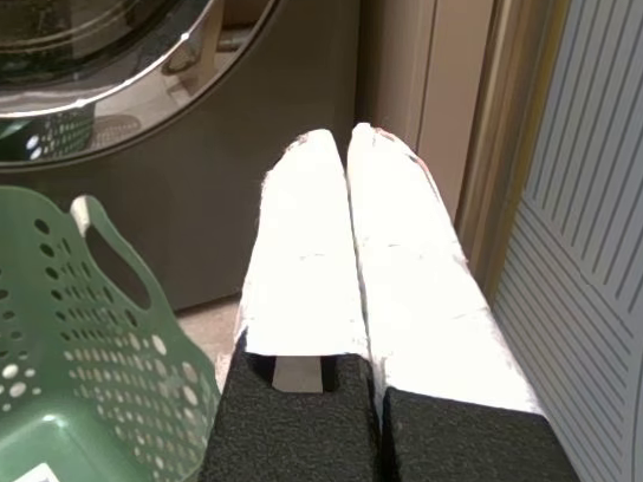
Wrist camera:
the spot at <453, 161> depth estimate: 89.9 centimetres.
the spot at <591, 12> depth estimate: 39.7 centimetres.
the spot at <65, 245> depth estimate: 69.7 centimetres.
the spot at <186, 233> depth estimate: 88.9 centimetres.
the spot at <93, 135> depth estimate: 73.8 centimetres.
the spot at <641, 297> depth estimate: 42.4 centimetres.
